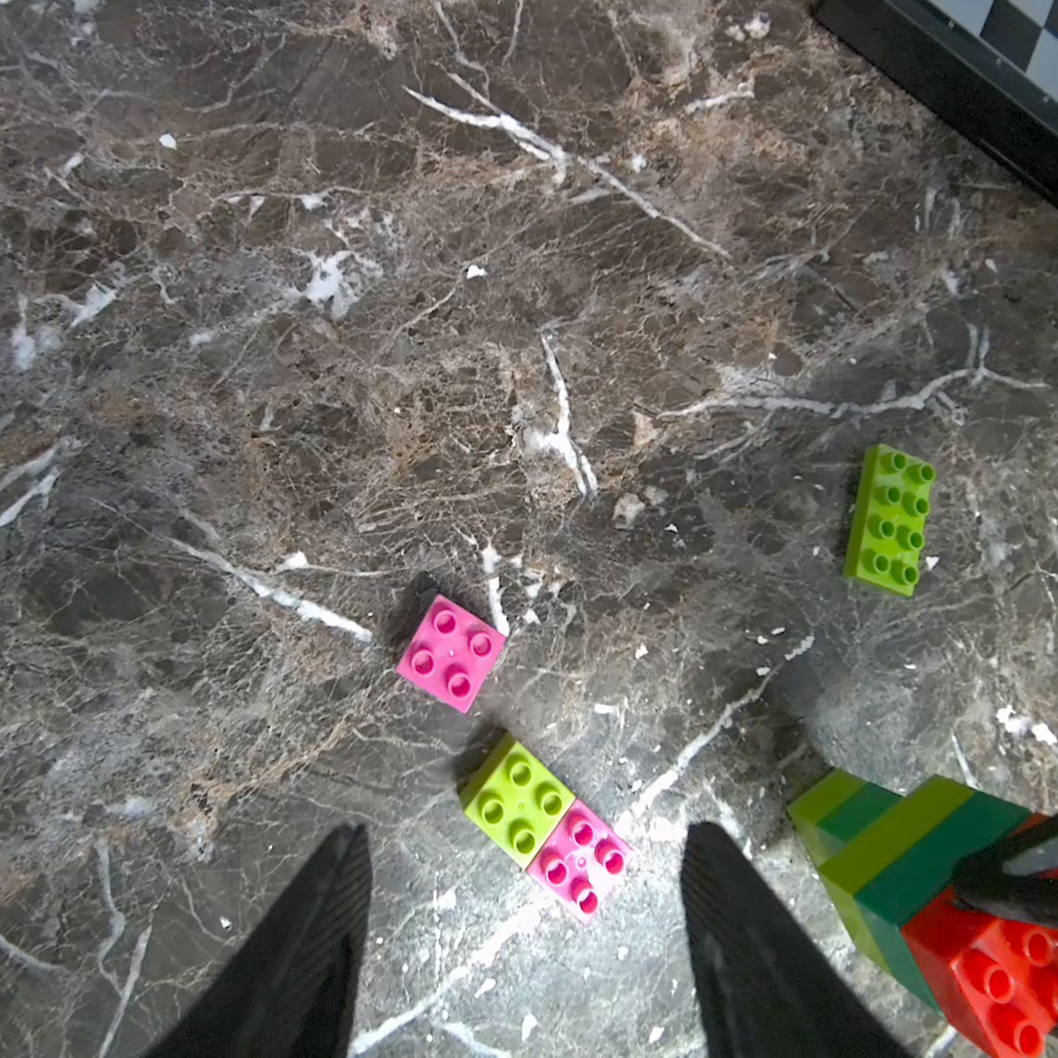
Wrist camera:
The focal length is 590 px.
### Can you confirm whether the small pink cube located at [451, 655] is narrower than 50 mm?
Yes.

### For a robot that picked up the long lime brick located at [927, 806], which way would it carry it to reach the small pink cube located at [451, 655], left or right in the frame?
Left.

